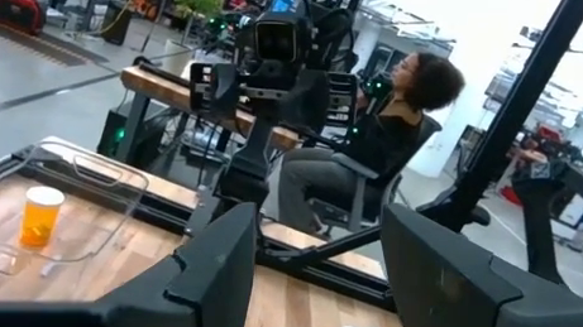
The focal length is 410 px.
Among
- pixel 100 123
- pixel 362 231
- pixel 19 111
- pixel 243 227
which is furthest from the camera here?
pixel 100 123

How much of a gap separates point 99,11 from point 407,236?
19.606ft

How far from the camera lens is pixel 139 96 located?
181.9 cm

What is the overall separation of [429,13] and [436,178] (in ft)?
6.881

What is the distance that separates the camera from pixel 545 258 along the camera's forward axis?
78.5 cm

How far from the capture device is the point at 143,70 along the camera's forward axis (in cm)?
179.0

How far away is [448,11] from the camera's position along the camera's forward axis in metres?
4.761

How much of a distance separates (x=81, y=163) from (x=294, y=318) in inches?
19.18

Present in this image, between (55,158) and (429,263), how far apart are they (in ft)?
2.650

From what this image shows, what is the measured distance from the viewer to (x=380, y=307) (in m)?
0.765

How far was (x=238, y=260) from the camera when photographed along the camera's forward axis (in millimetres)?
77

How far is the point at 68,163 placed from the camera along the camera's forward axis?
0.750 m

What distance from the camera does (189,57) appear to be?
2011 millimetres

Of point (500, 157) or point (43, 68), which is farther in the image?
point (43, 68)

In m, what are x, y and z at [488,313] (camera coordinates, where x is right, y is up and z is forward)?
(0.030, -0.023, 0.062)

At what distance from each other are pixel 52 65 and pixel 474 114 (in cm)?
482.3

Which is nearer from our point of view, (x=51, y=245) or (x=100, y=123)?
(x=51, y=245)

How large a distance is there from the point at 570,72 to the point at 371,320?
192.83 inches

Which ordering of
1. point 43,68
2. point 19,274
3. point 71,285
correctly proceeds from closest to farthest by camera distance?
point 19,274
point 71,285
point 43,68

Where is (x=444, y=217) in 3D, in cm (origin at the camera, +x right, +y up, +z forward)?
(26.2, -9.3, 70.4)

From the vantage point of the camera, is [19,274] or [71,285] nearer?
[19,274]

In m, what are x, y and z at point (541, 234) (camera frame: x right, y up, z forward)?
(0.490, -0.138, 0.801)

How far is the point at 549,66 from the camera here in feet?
2.045
